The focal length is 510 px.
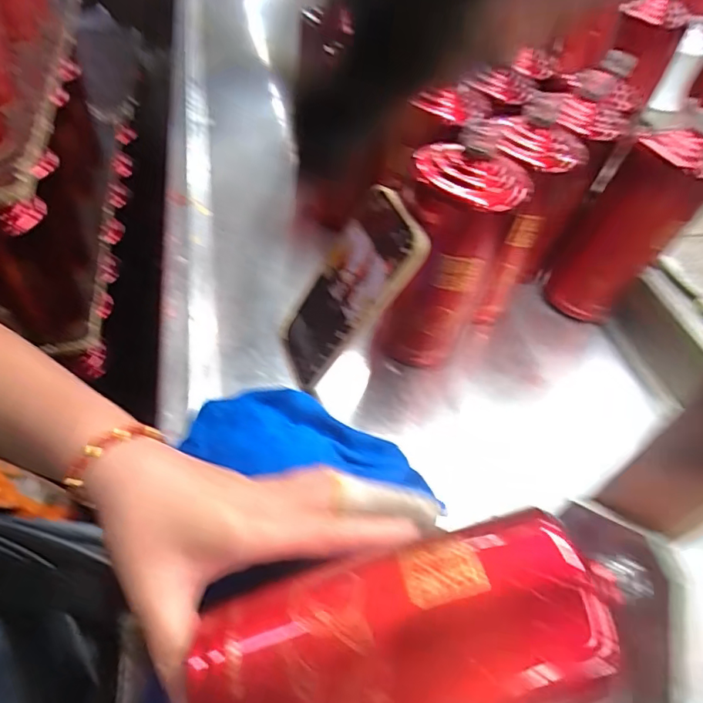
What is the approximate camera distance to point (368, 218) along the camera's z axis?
1.247ft

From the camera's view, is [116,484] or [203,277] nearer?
[116,484]

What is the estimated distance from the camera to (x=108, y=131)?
88.3 cm

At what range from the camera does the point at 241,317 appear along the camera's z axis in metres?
0.473

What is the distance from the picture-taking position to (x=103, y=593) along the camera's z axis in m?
0.375

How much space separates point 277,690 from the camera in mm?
198

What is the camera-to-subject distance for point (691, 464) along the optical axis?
21.6 centimetres

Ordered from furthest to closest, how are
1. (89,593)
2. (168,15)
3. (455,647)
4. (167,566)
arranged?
(168,15), (89,593), (167,566), (455,647)

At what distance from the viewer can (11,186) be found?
0.461 m

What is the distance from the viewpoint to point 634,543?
0.238 metres

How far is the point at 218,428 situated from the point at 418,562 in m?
0.192

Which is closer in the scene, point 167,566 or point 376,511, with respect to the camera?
point 167,566

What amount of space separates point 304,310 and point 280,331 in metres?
0.037

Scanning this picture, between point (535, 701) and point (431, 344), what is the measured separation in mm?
269

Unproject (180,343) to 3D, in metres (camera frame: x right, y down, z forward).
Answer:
(-0.145, -0.007, 0.434)

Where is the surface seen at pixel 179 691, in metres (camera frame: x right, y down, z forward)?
(-0.072, 0.144, 0.216)

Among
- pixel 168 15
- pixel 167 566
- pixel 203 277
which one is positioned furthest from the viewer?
pixel 168 15

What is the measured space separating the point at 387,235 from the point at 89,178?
605 mm

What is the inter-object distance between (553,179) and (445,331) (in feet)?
0.463

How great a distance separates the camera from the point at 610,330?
51.6 cm

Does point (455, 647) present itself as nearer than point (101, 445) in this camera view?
Yes

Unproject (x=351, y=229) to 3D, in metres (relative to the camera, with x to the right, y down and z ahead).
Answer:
(0.000, -0.095, 0.398)

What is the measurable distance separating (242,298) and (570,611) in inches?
14.82
